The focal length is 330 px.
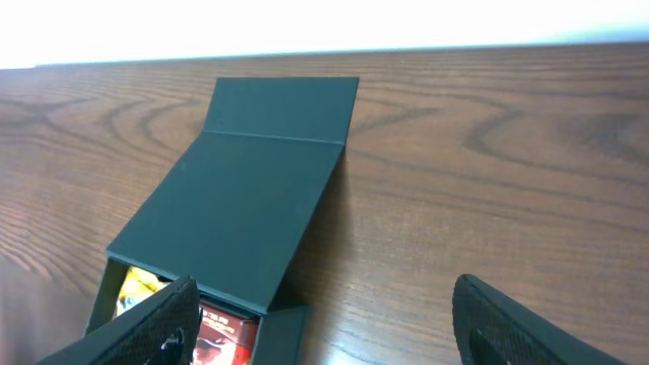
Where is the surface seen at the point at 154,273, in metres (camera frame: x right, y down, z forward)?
(-0.158, 0.084, 0.306)

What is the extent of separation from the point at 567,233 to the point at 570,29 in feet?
0.571

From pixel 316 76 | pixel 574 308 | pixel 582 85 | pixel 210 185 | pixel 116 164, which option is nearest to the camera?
pixel 574 308

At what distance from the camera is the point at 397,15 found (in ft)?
1.032

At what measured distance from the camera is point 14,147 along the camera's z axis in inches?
24.33

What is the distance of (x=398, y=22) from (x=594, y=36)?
0.166 metres

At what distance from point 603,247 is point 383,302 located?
0.174m

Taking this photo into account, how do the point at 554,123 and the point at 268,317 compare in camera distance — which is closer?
the point at 268,317

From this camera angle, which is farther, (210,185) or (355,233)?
(210,185)

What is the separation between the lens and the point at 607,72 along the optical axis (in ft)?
0.902

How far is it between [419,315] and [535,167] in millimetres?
159

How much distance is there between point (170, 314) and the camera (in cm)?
7.8

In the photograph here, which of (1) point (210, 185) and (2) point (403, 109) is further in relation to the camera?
(1) point (210, 185)

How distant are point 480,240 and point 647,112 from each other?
159 millimetres

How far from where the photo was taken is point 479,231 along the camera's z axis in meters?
0.284

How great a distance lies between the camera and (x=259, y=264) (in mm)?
281

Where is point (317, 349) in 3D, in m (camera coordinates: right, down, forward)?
(-0.007, 0.157, 0.313)

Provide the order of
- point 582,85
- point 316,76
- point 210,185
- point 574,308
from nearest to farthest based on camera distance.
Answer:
point 574,308
point 582,85
point 210,185
point 316,76

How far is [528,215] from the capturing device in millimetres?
273

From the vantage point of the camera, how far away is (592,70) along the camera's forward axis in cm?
28.0

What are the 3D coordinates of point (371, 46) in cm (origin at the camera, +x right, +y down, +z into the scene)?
(5.2, -15.0, 36.5)

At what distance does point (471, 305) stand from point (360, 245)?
0.780 feet

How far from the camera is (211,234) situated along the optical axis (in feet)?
1.038
